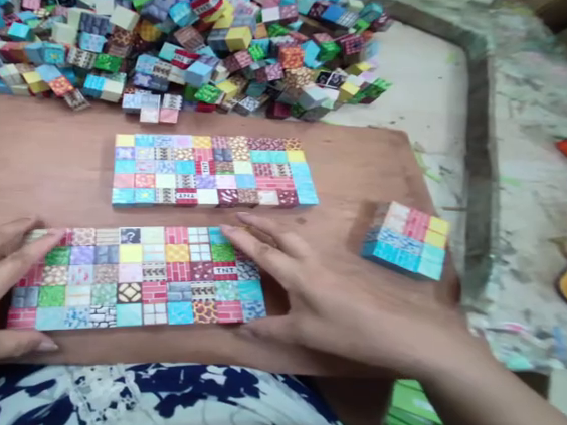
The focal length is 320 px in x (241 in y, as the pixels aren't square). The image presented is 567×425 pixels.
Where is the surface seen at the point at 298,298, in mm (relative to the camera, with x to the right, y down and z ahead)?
(6, 78, 259)

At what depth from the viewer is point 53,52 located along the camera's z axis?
22.5cm

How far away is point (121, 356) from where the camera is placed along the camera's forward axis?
248mm

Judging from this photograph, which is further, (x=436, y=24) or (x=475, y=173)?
(x=436, y=24)

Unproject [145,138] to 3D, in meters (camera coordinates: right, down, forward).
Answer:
(-0.135, -0.099, 0.298)

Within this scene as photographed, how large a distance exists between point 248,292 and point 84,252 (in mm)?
145

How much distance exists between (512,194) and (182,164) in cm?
39.8

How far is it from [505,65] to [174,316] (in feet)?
2.311

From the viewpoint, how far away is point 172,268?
0.883 ft

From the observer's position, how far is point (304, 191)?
35.4 cm

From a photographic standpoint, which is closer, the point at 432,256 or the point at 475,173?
the point at 432,256

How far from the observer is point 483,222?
428mm

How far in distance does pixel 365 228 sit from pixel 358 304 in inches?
6.03

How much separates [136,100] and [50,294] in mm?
260

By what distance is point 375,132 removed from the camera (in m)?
0.455

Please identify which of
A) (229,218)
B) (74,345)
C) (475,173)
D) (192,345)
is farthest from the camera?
(475,173)

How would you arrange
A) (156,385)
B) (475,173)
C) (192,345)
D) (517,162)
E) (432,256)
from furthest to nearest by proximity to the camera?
(517,162) > (475,173) > (432,256) > (192,345) > (156,385)

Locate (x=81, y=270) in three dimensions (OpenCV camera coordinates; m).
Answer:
(-0.159, 0.068, 0.234)

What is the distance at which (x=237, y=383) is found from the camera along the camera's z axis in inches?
9.82

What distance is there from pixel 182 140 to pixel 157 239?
0.455 ft

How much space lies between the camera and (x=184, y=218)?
309mm

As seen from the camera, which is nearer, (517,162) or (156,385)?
(156,385)

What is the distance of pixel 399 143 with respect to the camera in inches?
18.08
